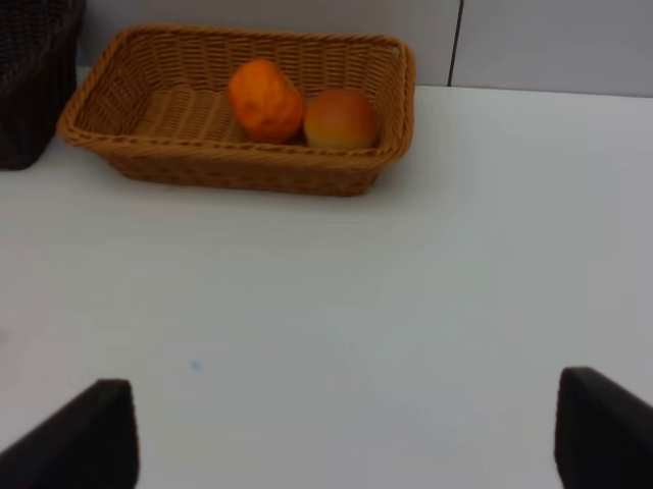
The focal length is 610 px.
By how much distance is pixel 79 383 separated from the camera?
387 millimetres

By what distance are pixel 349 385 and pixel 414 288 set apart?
9.1 centimetres

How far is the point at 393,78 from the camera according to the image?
0.548m

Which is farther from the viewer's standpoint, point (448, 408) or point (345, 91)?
point (345, 91)

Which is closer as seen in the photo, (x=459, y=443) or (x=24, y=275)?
(x=459, y=443)

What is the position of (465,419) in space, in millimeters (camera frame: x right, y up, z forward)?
(83, -100, 363)

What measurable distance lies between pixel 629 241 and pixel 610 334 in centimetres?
9.2

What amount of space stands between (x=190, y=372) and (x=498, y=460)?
0.191 metres

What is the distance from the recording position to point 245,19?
1.952ft

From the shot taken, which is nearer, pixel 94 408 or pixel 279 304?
pixel 94 408

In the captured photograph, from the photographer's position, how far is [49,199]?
50.7 cm

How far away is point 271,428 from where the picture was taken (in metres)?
0.363

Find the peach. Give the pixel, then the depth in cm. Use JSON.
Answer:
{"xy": [339, 117], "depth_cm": 49.1}

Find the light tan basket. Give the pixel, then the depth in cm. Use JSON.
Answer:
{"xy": [163, 113], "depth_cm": 57.6}

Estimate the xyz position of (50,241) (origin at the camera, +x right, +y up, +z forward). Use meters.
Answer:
(-0.209, 0.005, 0.473)

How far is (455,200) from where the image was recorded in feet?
1.625

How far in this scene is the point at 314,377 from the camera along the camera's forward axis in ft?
1.263

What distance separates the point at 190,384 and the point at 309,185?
0.186 m

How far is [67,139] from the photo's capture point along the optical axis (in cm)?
46.8

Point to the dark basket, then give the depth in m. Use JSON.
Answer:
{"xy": [36, 72], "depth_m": 0.496}
